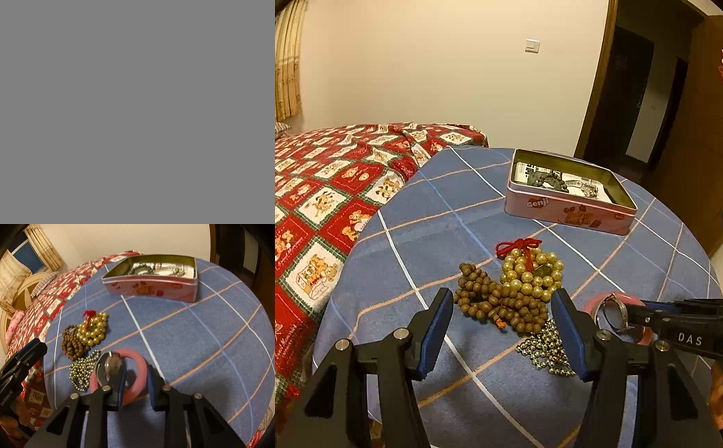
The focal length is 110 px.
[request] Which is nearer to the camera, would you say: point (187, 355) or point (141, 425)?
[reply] point (141, 425)
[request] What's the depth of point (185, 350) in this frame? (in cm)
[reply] 12.3 centimeters
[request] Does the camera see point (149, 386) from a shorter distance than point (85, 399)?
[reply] nope
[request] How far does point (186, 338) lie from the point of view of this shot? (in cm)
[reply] 13.1 centimeters
